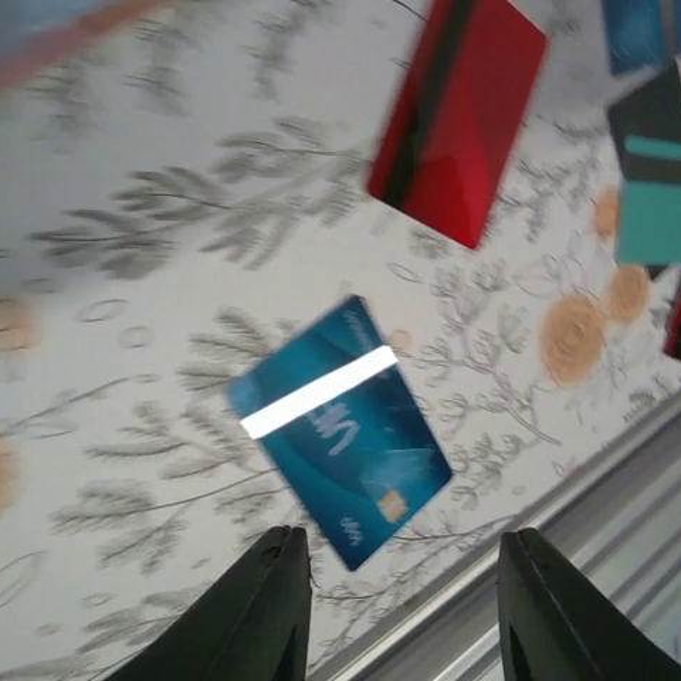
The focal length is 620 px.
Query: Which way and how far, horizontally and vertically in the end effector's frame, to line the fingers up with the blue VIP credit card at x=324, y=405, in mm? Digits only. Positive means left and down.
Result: (27, 33)
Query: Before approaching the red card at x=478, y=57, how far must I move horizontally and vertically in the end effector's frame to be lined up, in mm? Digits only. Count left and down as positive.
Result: (-25, -70)
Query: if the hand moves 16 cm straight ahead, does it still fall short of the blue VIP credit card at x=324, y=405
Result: no
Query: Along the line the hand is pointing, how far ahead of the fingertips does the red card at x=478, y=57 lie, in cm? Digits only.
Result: 16.3
